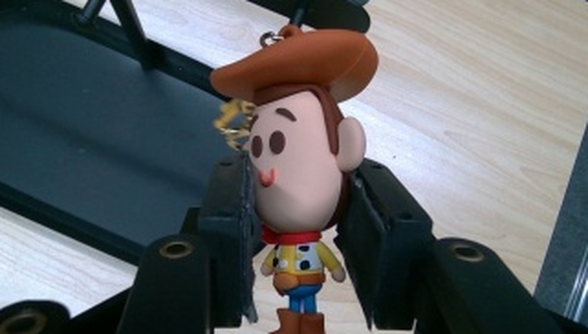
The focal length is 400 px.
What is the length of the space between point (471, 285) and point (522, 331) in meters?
0.010

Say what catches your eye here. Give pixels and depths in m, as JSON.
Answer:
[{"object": "cowboy figure keychain", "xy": [299, 175], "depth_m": 0.092}]

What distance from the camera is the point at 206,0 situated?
333 mm

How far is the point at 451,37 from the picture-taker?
0.367m

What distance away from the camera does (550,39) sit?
384 mm

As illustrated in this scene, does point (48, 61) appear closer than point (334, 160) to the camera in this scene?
No

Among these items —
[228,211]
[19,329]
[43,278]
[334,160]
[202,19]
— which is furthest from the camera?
[202,19]

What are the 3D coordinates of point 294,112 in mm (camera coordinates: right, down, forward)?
(0, -13, 94)

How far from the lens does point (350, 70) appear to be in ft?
0.310

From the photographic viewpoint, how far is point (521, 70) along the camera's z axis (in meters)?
0.375

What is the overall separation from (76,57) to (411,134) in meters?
0.284

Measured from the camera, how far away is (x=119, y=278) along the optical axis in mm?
296

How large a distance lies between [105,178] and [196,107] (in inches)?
3.59

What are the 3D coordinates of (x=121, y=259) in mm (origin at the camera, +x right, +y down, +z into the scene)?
(-131, 70, 291)

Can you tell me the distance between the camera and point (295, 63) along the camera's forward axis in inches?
3.57

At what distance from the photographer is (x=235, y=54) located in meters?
0.333

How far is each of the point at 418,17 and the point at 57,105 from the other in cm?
31.4

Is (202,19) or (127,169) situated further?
(202,19)
